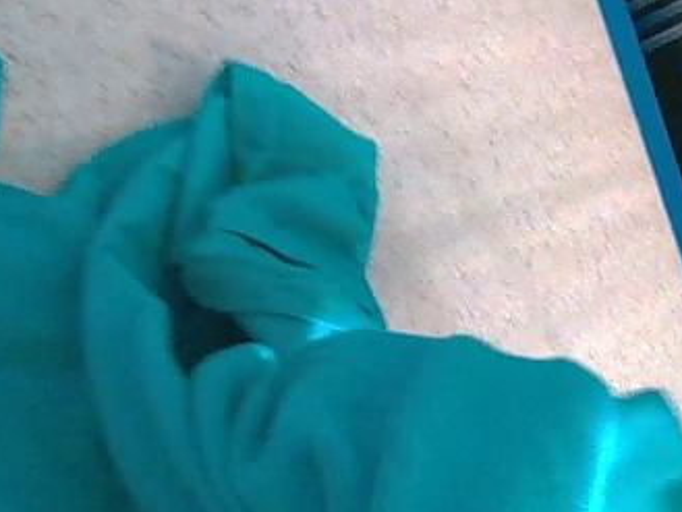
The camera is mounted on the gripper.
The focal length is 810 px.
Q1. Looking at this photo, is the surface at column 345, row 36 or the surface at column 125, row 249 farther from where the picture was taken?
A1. It's the surface at column 345, row 36.

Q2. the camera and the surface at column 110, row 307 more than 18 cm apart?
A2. yes

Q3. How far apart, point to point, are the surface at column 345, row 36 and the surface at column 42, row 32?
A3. roughly 17.3 cm

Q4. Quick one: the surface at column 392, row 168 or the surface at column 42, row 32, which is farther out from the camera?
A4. The farther one is the surface at column 392, row 168.

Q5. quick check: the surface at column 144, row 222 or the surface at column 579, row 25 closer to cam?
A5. It's the surface at column 144, row 222.

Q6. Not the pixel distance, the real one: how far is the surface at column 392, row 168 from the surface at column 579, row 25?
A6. Close to 26.5 cm.

